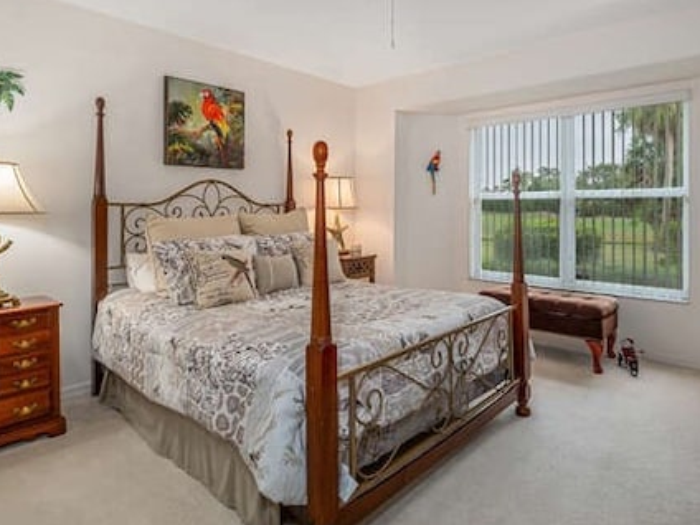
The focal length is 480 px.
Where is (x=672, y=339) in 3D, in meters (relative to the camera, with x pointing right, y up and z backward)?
(2.71, -0.64, -3.85)

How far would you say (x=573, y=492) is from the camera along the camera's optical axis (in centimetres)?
214

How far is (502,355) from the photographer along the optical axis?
2.91m

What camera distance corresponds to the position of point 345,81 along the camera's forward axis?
5.15 metres

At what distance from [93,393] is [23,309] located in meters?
1.00

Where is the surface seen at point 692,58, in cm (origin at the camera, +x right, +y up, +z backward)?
(239, 142, -316)

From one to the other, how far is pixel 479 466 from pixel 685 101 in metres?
3.35

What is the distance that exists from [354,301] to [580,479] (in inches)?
60.2

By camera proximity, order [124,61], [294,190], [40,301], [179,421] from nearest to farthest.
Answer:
[179,421]
[40,301]
[124,61]
[294,190]

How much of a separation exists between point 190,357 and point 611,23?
12.0 ft

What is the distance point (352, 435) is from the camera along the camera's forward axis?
184cm

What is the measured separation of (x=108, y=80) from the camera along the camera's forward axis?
3.53 meters

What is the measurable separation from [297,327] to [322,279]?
2.39 feet

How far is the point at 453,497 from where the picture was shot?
7.06 feet

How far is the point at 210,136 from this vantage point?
160 inches

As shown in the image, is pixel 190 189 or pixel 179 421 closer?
pixel 179 421

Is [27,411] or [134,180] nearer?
[27,411]

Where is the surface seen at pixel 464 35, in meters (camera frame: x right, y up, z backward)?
(0.93, 1.82, -3.81)

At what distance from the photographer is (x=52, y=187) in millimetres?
3338

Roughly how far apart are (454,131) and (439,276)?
1.61 meters

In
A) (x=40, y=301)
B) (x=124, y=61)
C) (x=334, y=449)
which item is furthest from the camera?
(x=124, y=61)

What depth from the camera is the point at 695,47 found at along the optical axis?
310 cm

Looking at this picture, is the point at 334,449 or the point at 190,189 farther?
the point at 190,189
